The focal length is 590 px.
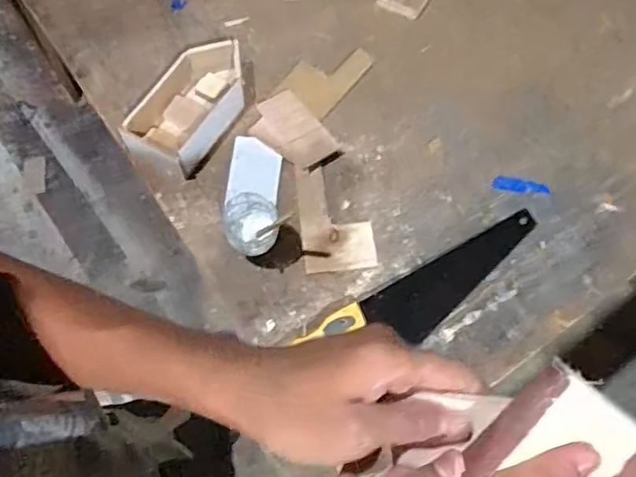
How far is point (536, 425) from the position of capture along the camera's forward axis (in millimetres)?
262

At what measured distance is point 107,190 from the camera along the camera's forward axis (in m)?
1.659

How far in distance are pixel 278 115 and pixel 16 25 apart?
1.393 metres

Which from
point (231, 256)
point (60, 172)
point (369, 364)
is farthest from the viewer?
point (60, 172)

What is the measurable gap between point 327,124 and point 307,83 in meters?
0.077

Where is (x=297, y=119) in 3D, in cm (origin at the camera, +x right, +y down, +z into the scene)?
(-2.8, -16.4, 81.9)

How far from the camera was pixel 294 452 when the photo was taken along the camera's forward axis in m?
0.284

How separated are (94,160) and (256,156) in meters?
1.040

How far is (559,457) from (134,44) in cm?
84.9

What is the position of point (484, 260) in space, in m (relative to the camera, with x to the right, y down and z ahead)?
(0.213, 0.028, 0.762)

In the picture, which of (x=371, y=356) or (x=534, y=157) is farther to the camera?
(x=534, y=157)

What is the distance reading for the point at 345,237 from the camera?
2.527 ft

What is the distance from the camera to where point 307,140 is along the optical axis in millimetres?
812

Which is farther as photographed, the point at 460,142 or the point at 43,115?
the point at 43,115

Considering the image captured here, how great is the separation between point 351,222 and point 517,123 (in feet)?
1.007

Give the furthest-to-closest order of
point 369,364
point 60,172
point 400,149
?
point 60,172, point 400,149, point 369,364

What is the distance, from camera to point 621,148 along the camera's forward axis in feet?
2.771

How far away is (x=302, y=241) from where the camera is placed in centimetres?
76.8

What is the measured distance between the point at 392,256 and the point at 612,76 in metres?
0.465

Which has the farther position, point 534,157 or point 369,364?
point 534,157

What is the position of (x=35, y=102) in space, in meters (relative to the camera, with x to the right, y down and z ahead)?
(-0.825, -0.396, 1.734)

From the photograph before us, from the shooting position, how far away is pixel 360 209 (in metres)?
0.785

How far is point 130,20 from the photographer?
0.932 meters
